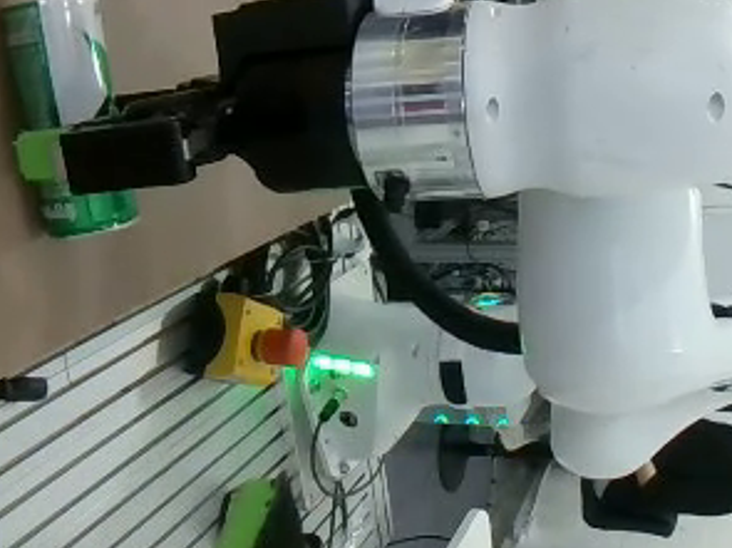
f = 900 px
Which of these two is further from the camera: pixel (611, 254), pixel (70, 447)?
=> pixel (70, 447)
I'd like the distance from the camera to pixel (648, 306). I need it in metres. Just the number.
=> 0.389
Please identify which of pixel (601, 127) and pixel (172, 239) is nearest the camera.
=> pixel (601, 127)
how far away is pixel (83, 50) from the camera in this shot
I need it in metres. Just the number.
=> 0.423
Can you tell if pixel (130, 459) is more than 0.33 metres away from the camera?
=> Yes.
